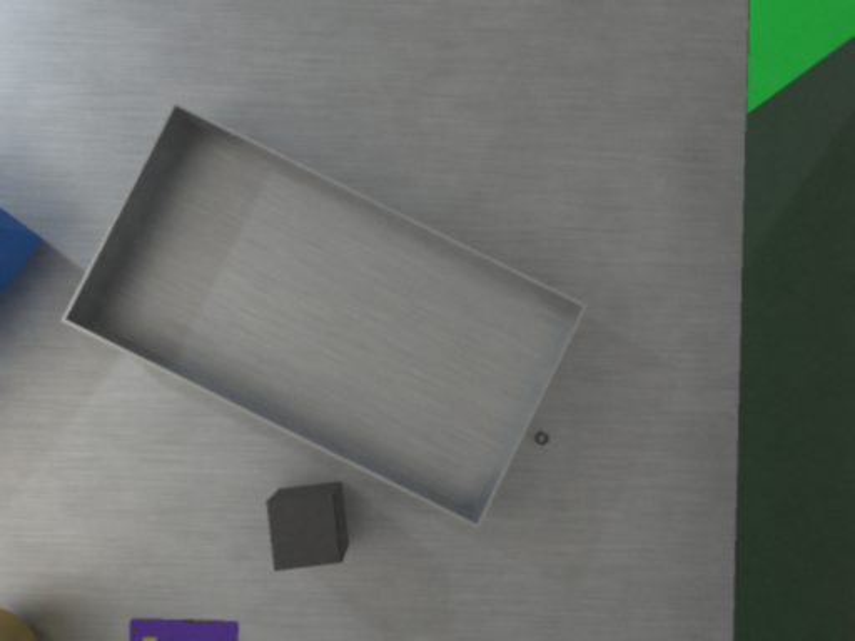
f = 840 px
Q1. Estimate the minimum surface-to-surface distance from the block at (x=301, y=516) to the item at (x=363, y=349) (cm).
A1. 2.2 centimetres

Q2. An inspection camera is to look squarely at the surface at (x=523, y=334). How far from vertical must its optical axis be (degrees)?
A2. 0°

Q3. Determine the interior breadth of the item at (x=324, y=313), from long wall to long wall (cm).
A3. 17.9 centimetres

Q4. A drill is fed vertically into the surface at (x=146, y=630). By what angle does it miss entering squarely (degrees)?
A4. 0°

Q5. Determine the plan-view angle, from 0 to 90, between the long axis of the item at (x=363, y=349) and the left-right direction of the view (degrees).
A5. 26°

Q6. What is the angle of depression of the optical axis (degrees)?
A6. 88°

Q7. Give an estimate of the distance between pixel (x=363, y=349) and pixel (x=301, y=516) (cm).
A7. 14.0 centimetres

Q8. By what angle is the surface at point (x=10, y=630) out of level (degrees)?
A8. 90°

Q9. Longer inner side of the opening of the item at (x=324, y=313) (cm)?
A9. 34.0 centimetres

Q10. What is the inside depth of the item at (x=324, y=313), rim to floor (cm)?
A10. 5.0 centimetres

